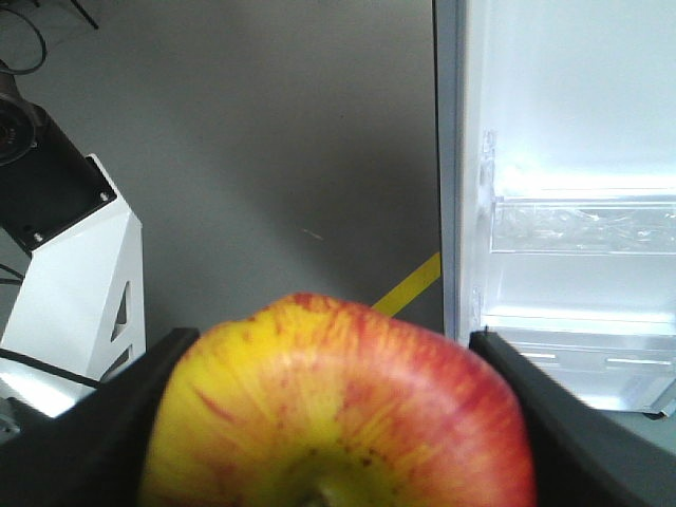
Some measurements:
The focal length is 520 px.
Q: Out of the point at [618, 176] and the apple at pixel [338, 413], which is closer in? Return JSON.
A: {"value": "apple at pixel [338, 413]"}
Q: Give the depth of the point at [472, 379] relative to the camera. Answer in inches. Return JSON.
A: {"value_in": 4}
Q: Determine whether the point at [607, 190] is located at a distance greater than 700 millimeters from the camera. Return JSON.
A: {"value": false}
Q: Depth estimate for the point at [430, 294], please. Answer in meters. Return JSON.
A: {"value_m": 1.23}
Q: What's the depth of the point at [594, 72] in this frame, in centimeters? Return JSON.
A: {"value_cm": 42}
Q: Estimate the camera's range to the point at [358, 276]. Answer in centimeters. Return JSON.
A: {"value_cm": 128}
